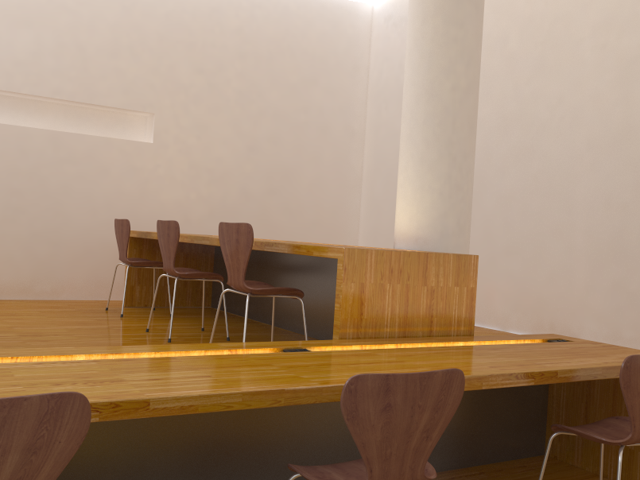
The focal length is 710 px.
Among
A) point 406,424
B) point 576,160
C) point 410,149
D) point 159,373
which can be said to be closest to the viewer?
point 406,424

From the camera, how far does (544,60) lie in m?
5.32

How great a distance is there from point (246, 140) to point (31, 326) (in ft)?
9.70

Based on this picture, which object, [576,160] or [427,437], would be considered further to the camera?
[576,160]

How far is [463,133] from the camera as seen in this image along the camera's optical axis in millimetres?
3801

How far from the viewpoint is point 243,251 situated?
3.27m

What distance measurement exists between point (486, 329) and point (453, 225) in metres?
2.06

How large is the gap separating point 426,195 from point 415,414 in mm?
2141

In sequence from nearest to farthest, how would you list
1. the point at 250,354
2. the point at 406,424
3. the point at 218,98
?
the point at 406,424 < the point at 250,354 < the point at 218,98

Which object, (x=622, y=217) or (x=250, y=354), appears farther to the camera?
(x=622, y=217)

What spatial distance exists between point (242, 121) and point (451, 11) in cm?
321

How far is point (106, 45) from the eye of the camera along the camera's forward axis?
5.99 m

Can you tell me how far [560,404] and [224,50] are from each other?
14.8 feet

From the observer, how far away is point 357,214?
289 inches

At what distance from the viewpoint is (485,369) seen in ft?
7.82

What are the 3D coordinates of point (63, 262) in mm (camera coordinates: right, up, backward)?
(-2110, -186, -5872)

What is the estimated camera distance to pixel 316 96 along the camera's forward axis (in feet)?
23.1

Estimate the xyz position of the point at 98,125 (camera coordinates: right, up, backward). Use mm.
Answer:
(-1922, 994, -6192)

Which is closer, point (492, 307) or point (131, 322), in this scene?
point (131, 322)

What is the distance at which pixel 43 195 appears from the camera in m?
5.77

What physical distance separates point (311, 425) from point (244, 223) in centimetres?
97

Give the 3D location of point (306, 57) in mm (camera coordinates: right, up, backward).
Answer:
(-133, 1807, -6971)

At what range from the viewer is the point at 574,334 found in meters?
4.96
